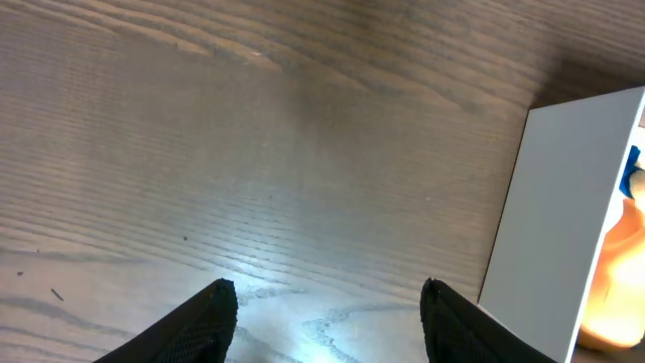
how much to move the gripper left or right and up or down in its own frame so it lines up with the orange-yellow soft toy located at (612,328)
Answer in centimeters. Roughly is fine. It's 25 centimeters right and 17 centimeters down in the gripper's frame.
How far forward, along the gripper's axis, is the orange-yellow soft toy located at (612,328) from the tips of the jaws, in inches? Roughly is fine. That'd be 5 inches.
